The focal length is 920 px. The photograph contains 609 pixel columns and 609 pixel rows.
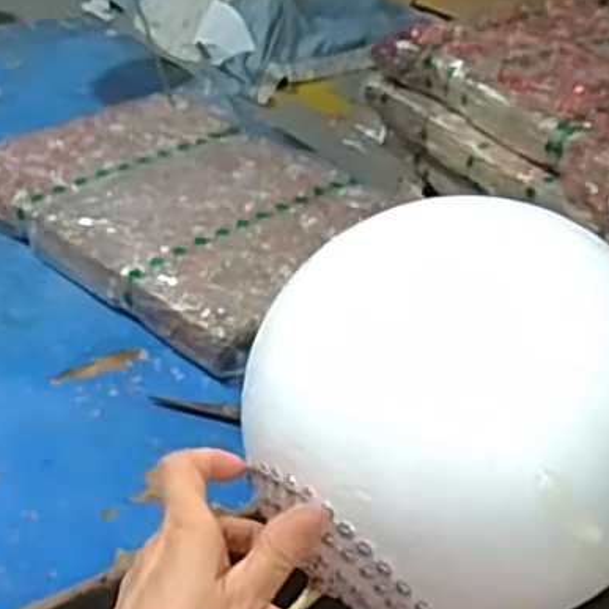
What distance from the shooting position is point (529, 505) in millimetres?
340

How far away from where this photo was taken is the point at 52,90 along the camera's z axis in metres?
1.51

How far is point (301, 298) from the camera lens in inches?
16.17

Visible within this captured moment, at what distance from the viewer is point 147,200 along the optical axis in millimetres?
1075

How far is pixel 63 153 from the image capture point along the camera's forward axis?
3.828ft

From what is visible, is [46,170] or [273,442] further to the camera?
[46,170]

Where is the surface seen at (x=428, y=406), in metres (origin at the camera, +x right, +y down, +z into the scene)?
(0.047, 0.040, 0.353)

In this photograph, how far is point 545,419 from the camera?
342 mm

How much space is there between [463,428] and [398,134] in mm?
1068

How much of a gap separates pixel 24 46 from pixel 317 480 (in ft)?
4.91

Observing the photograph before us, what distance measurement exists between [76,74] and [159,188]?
0.55m

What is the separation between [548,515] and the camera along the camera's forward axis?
0.34 metres

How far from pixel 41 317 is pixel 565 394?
739mm

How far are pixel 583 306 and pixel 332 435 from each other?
4.19 inches

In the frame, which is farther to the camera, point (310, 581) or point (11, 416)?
point (11, 416)

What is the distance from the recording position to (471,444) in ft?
1.13

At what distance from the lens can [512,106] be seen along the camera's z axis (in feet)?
4.02

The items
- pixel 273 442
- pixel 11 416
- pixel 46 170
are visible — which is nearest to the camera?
pixel 273 442

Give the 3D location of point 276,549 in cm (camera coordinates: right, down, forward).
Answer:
(-1.1, 9.6, 35.2)

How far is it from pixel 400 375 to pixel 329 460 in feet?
0.14

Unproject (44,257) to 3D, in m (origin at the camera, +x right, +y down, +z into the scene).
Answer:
(-0.297, -0.052, 1.049)

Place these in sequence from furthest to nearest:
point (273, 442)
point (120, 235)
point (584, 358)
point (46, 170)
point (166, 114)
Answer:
point (166, 114), point (46, 170), point (120, 235), point (273, 442), point (584, 358)

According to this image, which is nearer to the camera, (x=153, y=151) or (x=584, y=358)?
(x=584, y=358)
